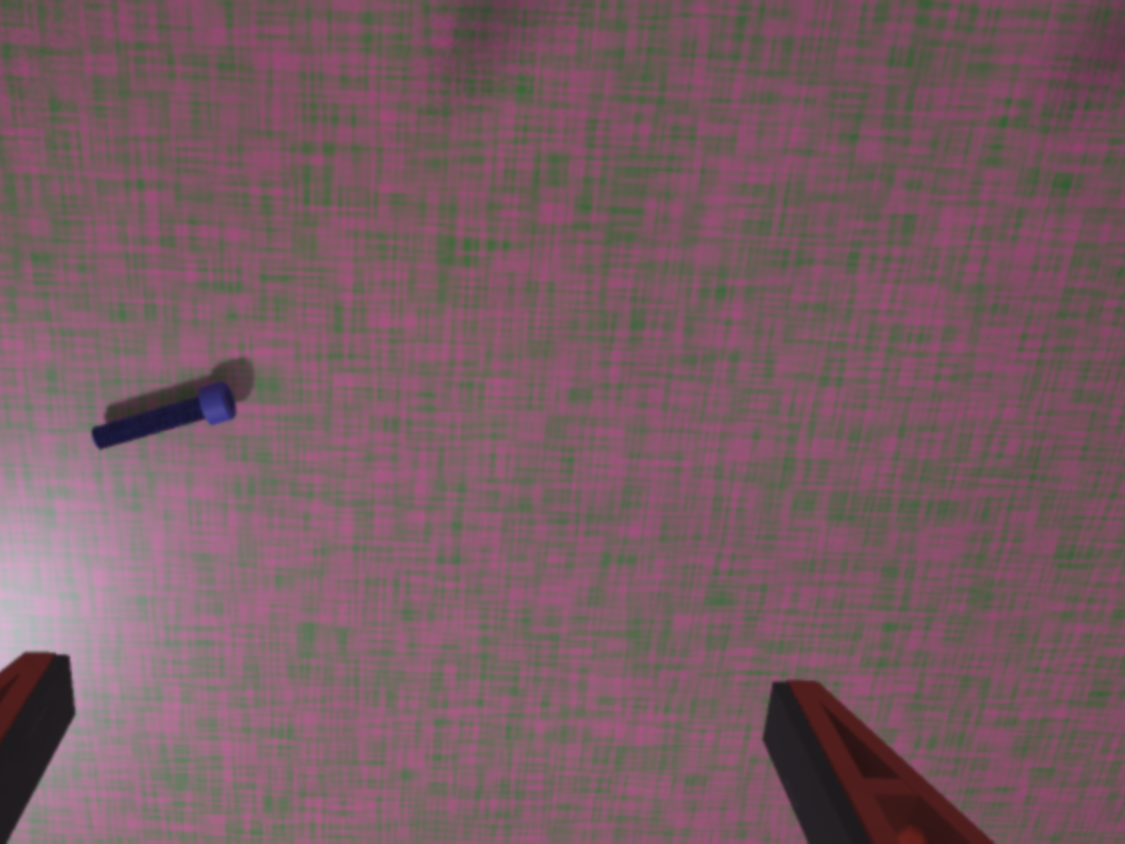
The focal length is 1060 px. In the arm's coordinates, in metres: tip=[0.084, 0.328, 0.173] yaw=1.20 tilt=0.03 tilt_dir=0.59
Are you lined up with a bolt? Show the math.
Bolt: pixel (173, 415)
Going straight down, the gripper lands at: (419, 440)
Offset right in the image: about -0.048 m
Offset up in the image: about 0.006 m
Image right, in the arm's axes = (cos(yaw), sin(yaw)) = (cos(1.20), sin(1.20)) = (0.362, 0.932)
Image up, in the arm's axes = (-sin(yaw), cos(yaw)) = (-0.932, 0.362)
Move = offset right * image right + offset up * image up = -0.048 * (0.362, 0.932) + 0.006 * (-0.932, 0.362) = (-0.023, -0.043) m
New position = tip + move = (0.084, 0.328) + (-0.023, -0.043) = (0.061, 0.285) m
Distance to move = sqrt((-0.023)^2 + (-0.043)^2) = 0.049 m
Lined up (within 0.02 m)? 0.049 >= 0.02, so no
